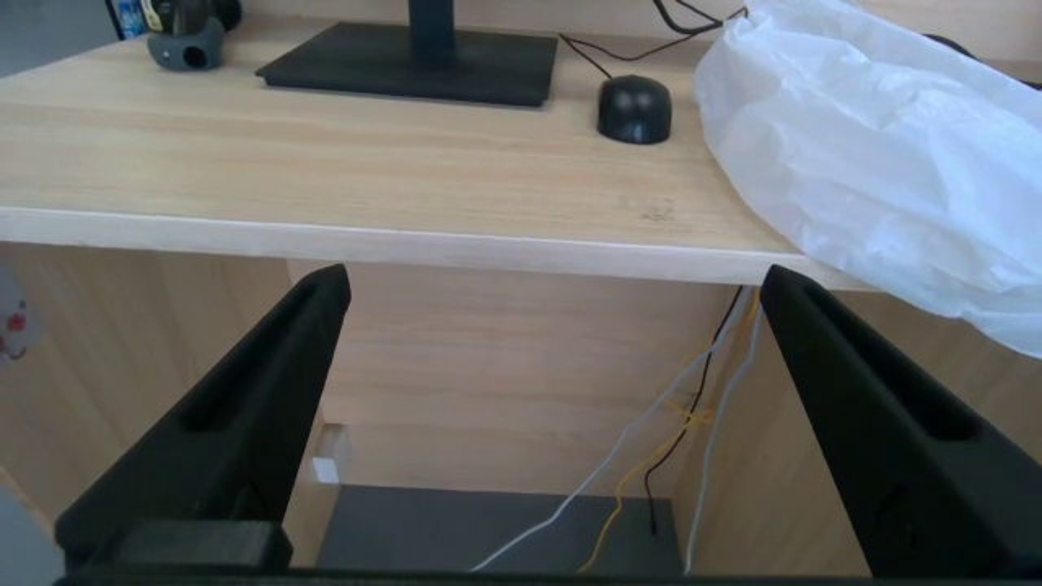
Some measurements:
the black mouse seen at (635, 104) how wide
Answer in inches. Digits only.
2
